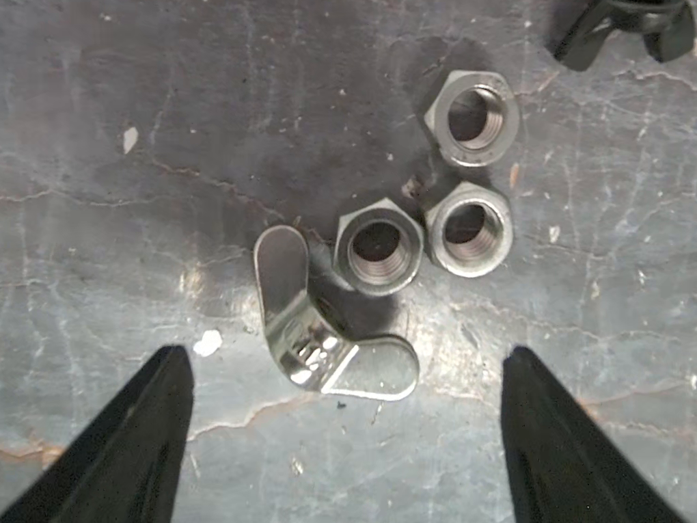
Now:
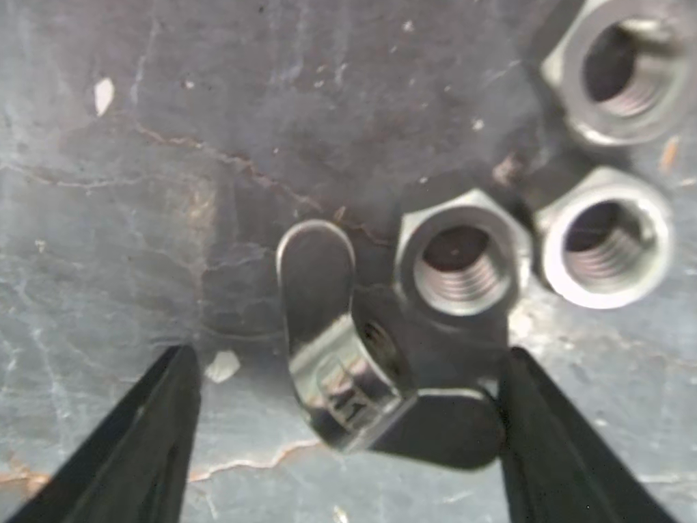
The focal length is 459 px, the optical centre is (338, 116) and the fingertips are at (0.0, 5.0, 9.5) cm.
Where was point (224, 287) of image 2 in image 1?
[212, 280]
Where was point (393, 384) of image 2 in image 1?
[339, 335]
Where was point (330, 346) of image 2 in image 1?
[293, 313]
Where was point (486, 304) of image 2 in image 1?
[396, 277]
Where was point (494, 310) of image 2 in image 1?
[402, 281]
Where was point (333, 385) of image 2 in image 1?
[295, 338]
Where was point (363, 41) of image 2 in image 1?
[312, 101]
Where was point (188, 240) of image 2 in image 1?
[187, 244]
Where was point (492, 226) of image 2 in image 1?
[398, 222]
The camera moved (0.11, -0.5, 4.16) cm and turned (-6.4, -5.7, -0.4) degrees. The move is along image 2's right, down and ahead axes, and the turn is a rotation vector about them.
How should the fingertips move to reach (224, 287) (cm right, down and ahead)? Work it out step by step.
In image 1: (212, 280)
Lens distortion: small
With the camera's turn undone = (212, 280) rotated by (6.4, 5.7, 0.4) degrees = (262, 221)
Disparity in y = 221 − 287 = -66 px
Pixels from centre = 221 − 116 = 105 px
Depth = (focal length × move down − pixels from centre × move ahead) / disparity = (459 × (-0.5) − 105 × 4.16) / (-66) = (-229.5 − 436.8) / (-66) = -666.3 / (-66) = 10.1 cm
Right of the camera ≈ -2.5 cm
Down from the camera ≈ 3.5 cm
From the fingertips = (right, down, depth) − fingertips = (-2.5, 3.5, 10.1) − (0.0, 5.0, 9.5) = (-2.5, -1.5, 0.6) cm
Between the fingers? maybe
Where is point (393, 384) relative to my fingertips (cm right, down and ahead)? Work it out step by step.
In image 1: (339, 335)
Lens distortion: small
With the camera's turn undone = (339, 335) rotated by (6.4, 5.7, 0.4) degrees = (382, 276)
Disparity in y = 276 − 384 = -108 px
Pixels from centre = 276 − 116 = 160 px
Depth = (focal length × move down − pixels from centre × move ahead) / disparity = (459 × (-0.5) − 160 × 4.16) / (-108) = (-229.5 − 665.6) / (-108) = -895.1 / (-108) = 8.3 cm
Right of the camera ≈ 1.0 cm
Down from the camera ≈ 4.5 cm
From the fingertips = (right, down, depth) − fingertips = (1.0, 4.5, 8.3) − (0.0, 5.0, 9.5) = (1.0, -0.5, -1.2) cm
Between the fingers? yes
